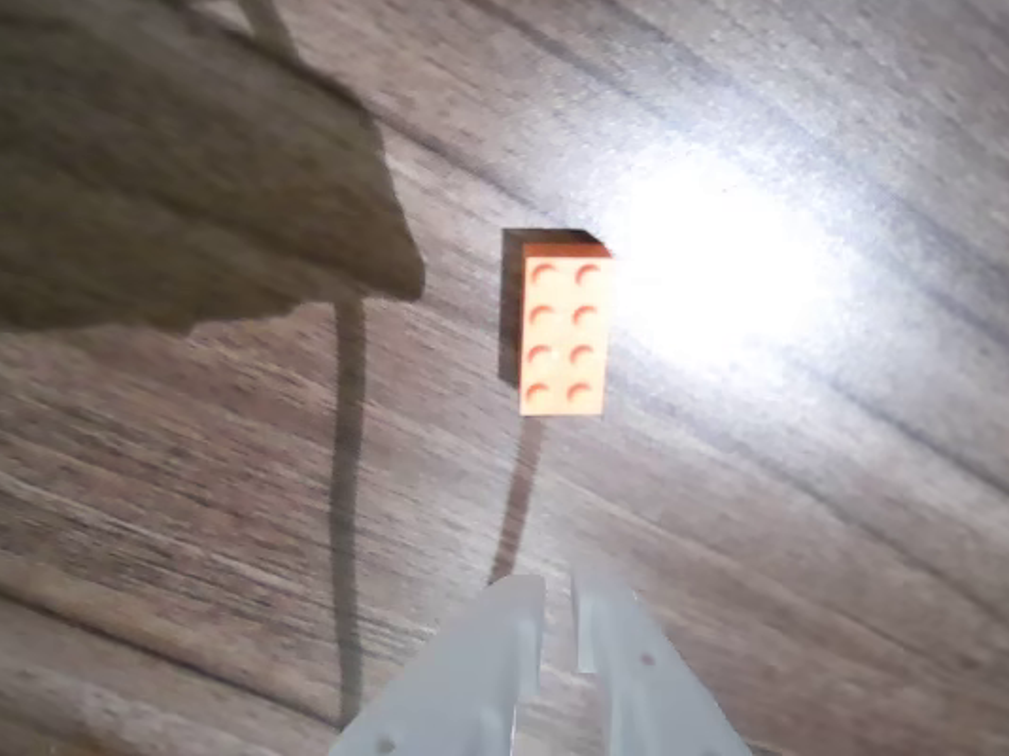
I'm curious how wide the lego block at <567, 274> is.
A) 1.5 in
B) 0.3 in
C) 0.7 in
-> C
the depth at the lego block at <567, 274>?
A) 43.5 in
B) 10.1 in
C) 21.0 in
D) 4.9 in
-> D
